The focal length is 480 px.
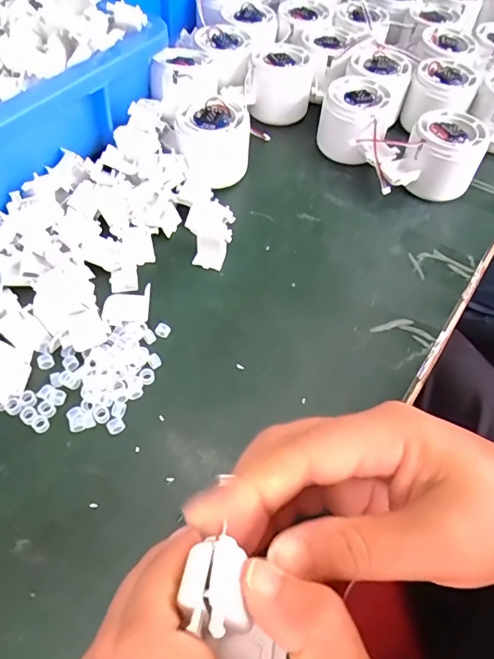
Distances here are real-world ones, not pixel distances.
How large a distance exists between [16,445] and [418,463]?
210mm

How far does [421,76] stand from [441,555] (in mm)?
404

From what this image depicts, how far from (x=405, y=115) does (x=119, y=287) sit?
1.047ft

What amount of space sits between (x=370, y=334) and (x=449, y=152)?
15.9cm

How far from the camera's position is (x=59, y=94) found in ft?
1.121

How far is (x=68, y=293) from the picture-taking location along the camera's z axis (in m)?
0.310

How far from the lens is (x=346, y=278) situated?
1.147 feet

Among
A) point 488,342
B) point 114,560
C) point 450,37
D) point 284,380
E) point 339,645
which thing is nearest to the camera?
point 339,645

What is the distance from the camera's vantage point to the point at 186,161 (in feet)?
1.222

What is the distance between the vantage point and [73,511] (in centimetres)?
24.6

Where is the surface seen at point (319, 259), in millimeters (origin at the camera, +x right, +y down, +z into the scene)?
(54, -53, 358)

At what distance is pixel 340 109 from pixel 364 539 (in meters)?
0.338

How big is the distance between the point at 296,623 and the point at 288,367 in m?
0.167

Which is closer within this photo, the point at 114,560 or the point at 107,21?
the point at 114,560

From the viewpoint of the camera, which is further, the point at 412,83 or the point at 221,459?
the point at 412,83

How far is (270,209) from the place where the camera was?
0.385 m

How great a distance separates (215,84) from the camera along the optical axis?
1.362 feet

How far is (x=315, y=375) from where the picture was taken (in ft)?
0.976

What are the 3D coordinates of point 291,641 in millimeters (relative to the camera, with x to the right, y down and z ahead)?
(14, 97, 148)

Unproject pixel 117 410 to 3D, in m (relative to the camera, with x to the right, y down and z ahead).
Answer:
(-0.075, 0.047, 0.277)

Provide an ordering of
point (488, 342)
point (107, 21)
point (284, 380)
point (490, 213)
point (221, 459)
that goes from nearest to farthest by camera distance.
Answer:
1. point (221, 459)
2. point (284, 380)
3. point (107, 21)
4. point (490, 213)
5. point (488, 342)

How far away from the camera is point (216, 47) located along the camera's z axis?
1.415 ft

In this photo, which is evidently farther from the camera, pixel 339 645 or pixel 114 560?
pixel 114 560
